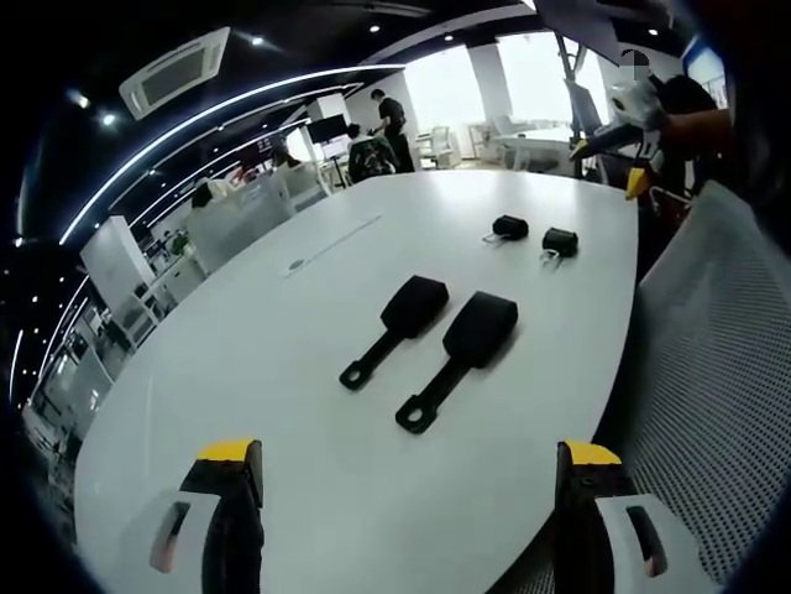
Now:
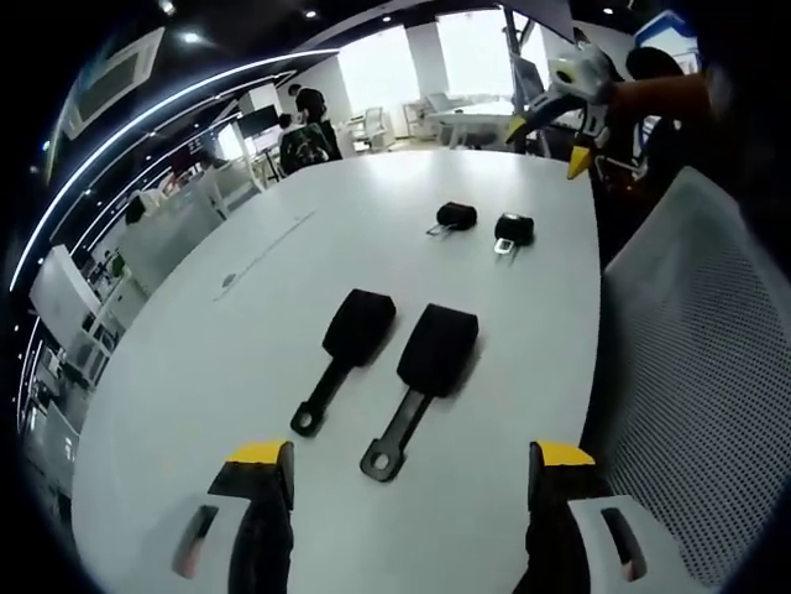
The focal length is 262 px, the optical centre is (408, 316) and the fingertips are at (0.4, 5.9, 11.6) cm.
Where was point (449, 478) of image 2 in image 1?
[475, 437]
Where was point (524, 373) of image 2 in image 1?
[555, 357]
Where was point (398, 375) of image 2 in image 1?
[443, 346]
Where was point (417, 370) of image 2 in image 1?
[459, 344]
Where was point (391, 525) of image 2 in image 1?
[414, 474]
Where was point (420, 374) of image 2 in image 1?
[462, 347]
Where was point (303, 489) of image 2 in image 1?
[341, 434]
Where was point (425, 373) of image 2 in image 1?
[466, 346]
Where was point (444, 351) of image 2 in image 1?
[485, 327]
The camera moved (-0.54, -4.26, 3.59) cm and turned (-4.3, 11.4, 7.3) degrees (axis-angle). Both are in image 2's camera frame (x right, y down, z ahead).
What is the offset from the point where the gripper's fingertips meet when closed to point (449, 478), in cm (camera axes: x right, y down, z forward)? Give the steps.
Match in image 1: (475, 437)
Lens distortion: too large to triangulate
Depth ≈ 16.5 cm
Right of the camera ≈ 3.0 cm
Down from the camera ≈ 11.9 cm
From the fingertips = (right, down, depth) - fingertips = (3.0, 11.9, 16.5) - (0.4, 5.9, 11.6) = (2.6, 6.0, 4.9) cm
Is that point where the fingertips would close? no
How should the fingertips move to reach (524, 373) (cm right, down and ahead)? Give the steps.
Match in image 1: (555, 357)
Lens distortion: noticeable, but triangulation still works here
Without the rotation = (555, 357) rotated by (4.3, -11.4, -7.3) degrees = (494, 320)
Disparity in y = 320 - 373 = -53 px
Pixels from centre = 320 - 316 = 4 px
Depth = (focal length · move down - pixels from centre · move ahead) / disparity = (262 · (-4.26) - 4 · 3.59) / (-53) = (-1116.12 - 14.36) / (-53) = -1130.48 / (-53) = 21.3 cm
Right of the camera ≈ 10.3 cm
Down from the camera ≈ 5.0 cm
From the fingertips = (right, down, depth) - fingertips = (10.3, 5.0, 21.3) - (0.4, 5.9, 11.6) = (9.9, -0.9, 9.7) cm
Is that point where the fingertips would close? no
